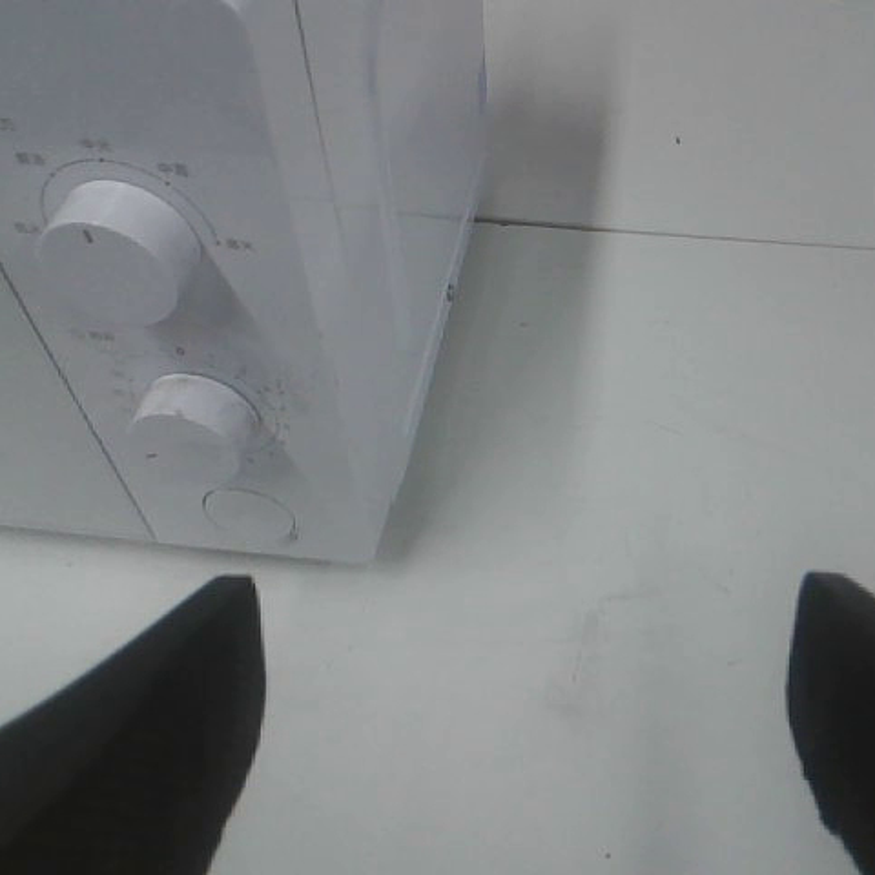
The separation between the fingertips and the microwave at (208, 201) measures 16.7cm.
